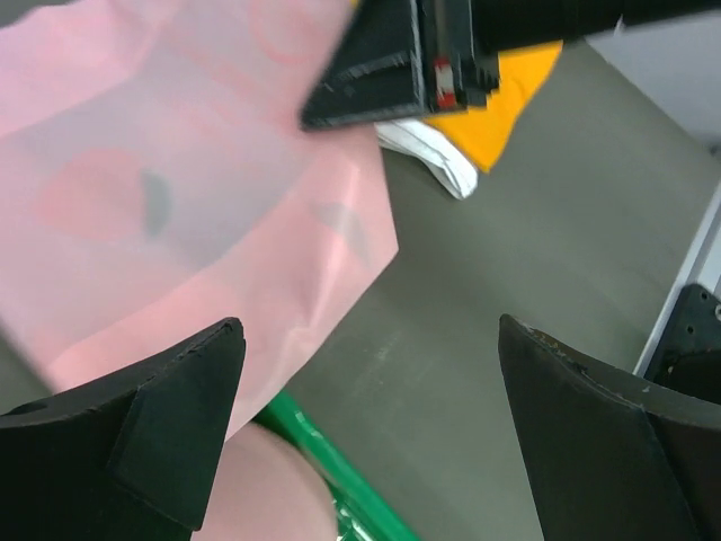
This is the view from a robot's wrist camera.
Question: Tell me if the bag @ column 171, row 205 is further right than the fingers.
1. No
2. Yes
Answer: 1

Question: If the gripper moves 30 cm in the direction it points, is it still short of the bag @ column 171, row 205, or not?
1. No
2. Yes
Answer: 1

